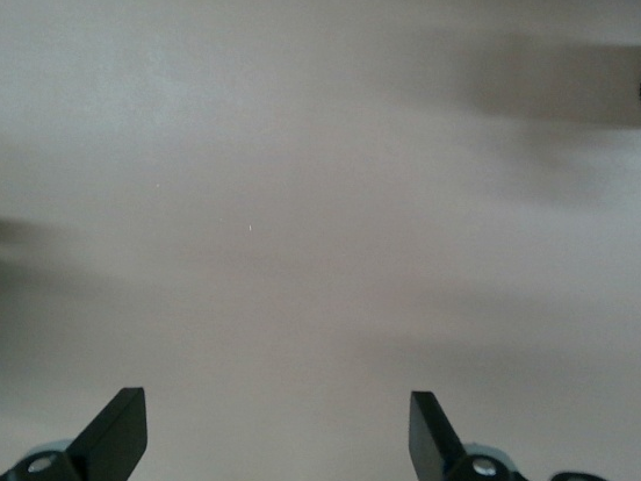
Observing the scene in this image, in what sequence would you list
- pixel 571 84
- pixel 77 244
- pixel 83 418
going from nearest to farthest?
pixel 571 84 → pixel 77 244 → pixel 83 418

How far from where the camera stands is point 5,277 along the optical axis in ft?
1.96

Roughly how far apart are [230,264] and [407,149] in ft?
0.88

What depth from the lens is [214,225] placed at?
0.58 m

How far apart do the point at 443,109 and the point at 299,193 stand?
205 mm

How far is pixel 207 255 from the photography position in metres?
0.59

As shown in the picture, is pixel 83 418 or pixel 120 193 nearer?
pixel 120 193

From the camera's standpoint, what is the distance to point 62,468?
0.11 m

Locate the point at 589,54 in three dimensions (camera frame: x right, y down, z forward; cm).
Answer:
(32.1, -22.3, 53.7)

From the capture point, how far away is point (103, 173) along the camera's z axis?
573 mm

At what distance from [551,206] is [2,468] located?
2.787 ft

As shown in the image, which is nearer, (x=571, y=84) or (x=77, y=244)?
(x=571, y=84)

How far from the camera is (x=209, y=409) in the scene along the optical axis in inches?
24.56

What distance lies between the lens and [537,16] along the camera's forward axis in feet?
1.74

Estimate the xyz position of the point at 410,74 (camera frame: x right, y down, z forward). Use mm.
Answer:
(109, -201, 546)

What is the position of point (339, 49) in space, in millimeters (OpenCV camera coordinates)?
(23, -232, 543)

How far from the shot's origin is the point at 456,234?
0.58m

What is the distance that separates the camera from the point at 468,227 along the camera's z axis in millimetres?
575

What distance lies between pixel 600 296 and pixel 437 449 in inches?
22.72

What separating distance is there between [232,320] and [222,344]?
0.125 ft

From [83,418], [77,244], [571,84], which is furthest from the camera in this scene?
[83,418]

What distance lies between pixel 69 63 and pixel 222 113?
7.97 inches
